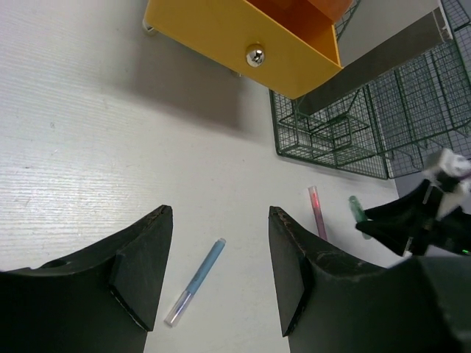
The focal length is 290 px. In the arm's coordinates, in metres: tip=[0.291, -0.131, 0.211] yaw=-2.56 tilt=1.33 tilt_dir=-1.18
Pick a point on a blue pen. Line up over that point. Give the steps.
Blue pen: at (172, 319)
Going straight down, the gripper lands at: (106, 252)
Offset right in the picture ≈ 0.080 m
Offset up in the picture ≈ -0.066 m
Picture right, in the arm's axes = (cos(yaw), sin(yaw)) = (cos(-2.56), sin(-2.56)) = (-0.836, -0.549)
Picture up, in the arm's axes = (-sin(yaw), cos(yaw)) = (0.549, -0.836)
Move = offset right × picture right + offset up × picture up = 0.080 × (-0.836, -0.549) + (-0.066) × (0.549, -0.836) = (-0.103, 0.011) m
New position = tip + move = (0.291, -0.131) + (-0.103, 0.011) = (0.188, -0.120) m
Distance to move = √((-0.103)² + 0.011²) = 0.104 m
Lined up before moving (within 0.02 m)? 0.104 ≥ 0.02, so no
